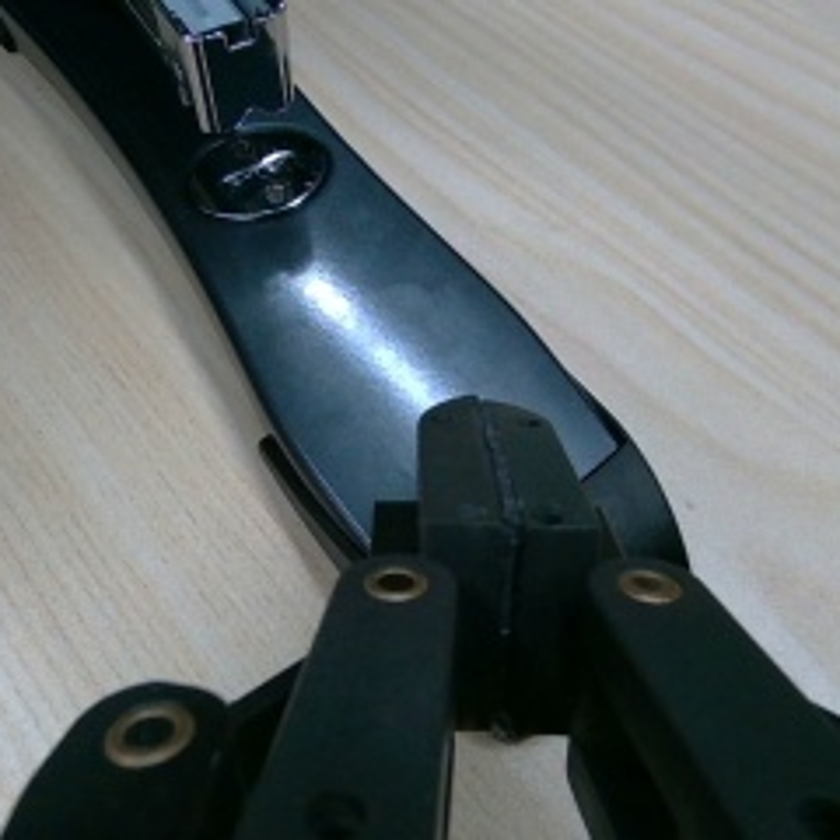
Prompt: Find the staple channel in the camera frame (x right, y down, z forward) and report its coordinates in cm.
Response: [-3.1, -5.8, 12.1]

